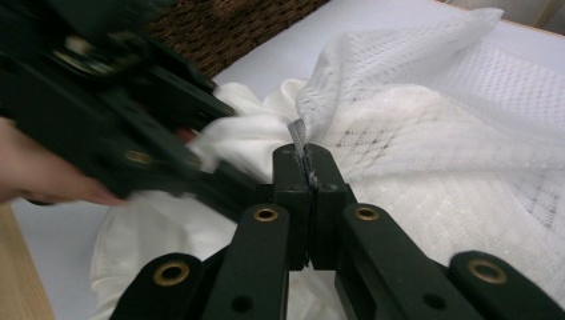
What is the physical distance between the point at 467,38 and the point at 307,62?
15.8 cm

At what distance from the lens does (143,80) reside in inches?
5.43

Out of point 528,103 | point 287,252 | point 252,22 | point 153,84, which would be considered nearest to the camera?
point 287,252

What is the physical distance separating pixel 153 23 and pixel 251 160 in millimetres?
196

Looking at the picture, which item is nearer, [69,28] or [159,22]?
[69,28]

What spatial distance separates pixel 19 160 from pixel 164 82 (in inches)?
2.72

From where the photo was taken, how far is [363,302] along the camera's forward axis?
6.7 centimetres

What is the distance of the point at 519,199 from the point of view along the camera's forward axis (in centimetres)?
19.3

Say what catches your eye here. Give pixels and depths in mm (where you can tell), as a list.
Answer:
- basket [227,34]: 317 mm
- garment [247,134]
- mesh bag [433,134]

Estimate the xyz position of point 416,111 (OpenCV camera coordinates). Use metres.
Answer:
(0.102, -0.037, 0.220)

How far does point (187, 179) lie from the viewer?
121mm

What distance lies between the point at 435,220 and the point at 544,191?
82 mm

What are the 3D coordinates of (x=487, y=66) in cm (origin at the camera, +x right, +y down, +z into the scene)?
(19.5, -8.9, 27.3)

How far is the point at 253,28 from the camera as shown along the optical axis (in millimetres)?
338

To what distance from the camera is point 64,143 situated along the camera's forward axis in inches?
4.27

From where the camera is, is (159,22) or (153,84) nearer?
(153,84)

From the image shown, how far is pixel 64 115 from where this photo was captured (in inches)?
4.04

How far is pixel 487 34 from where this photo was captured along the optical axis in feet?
0.964
